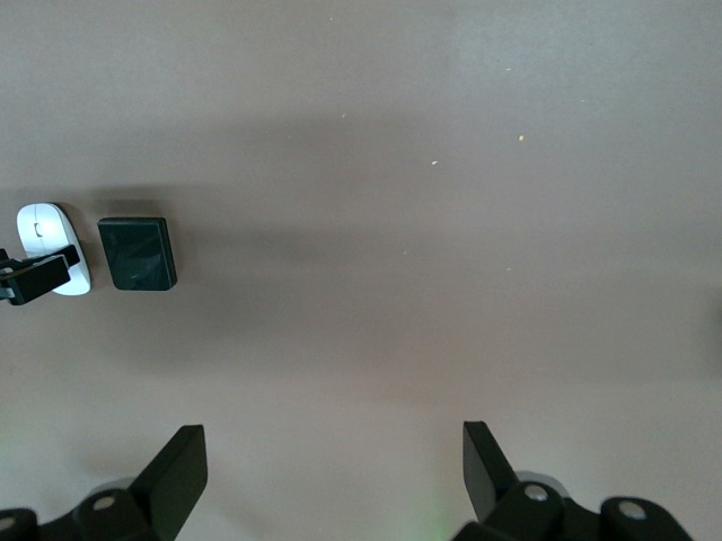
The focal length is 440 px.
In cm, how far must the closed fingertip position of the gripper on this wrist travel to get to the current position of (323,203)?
31.9

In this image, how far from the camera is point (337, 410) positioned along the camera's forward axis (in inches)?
22.00

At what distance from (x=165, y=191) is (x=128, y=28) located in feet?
0.506

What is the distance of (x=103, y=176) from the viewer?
0.467 m

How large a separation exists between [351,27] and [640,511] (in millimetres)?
404

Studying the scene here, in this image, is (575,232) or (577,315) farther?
(577,315)

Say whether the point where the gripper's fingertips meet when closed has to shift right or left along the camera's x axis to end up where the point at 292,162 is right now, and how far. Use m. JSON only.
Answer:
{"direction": "left", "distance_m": 0.061}

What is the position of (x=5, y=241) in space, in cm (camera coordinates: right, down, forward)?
(-42.6, -3.6, 51.3)

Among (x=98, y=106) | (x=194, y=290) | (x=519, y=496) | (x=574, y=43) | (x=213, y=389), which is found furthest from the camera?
(x=213, y=389)

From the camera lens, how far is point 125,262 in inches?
18.96

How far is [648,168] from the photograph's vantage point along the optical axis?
0.404 m

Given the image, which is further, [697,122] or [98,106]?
[98,106]

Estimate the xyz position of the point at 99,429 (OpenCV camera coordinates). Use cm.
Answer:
(-37.9, 22.7, 62.1)

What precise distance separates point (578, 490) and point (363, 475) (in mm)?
283

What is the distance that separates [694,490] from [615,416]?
0.524ft

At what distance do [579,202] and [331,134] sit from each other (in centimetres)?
25.1

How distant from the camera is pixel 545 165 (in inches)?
16.27

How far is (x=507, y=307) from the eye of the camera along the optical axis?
476 mm

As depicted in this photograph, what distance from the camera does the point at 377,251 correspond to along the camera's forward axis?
46.7 cm

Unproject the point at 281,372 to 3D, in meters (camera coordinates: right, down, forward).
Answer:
(-0.103, 0.125, 0.545)

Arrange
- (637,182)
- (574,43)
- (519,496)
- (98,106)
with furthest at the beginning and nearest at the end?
(98,106), (637,182), (574,43), (519,496)

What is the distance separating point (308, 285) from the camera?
0.493 meters

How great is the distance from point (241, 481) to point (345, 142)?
50.6cm

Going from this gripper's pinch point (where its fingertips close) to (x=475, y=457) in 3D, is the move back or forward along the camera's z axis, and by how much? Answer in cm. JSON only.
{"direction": "back", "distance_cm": 3.3}

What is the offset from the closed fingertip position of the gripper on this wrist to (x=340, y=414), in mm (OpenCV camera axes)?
(-20, 123, 397)

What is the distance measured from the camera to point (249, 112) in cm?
42.4
